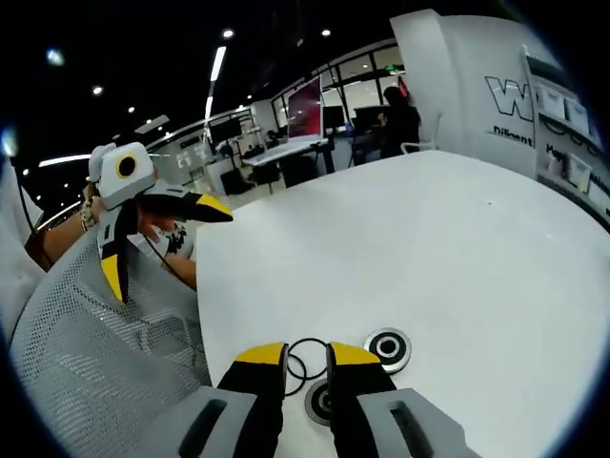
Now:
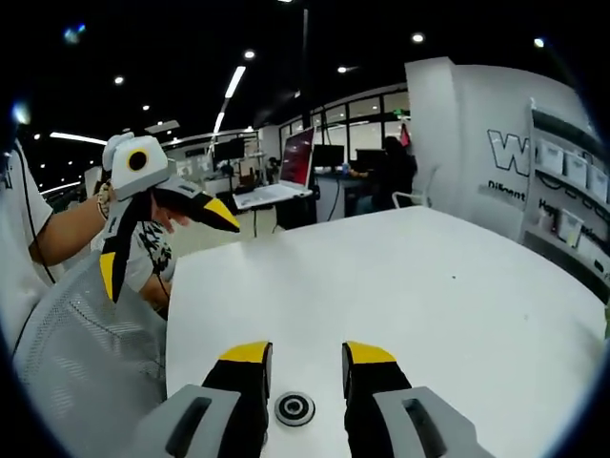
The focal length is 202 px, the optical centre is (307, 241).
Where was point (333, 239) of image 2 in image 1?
[360, 182]
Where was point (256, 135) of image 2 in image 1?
[249, 112]
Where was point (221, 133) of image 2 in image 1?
[213, 117]
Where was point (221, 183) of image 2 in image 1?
[223, 164]
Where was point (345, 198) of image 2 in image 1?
[353, 155]
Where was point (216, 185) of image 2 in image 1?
[219, 167]
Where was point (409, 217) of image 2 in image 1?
[427, 158]
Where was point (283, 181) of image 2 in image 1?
[294, 138]
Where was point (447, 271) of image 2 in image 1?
[482, 200]
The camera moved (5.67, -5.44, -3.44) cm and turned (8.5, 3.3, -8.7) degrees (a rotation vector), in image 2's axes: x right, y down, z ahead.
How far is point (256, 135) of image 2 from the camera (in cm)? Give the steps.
In image 1: (249, 112)
Lens distortion: too large to triangulate
Estimated depth ≈ 388.6 cm
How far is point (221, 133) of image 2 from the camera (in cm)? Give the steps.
In image 1: (213, 117)
Lens distortion: too large to triangulate
Estimated depth ≈ 371.3 cm
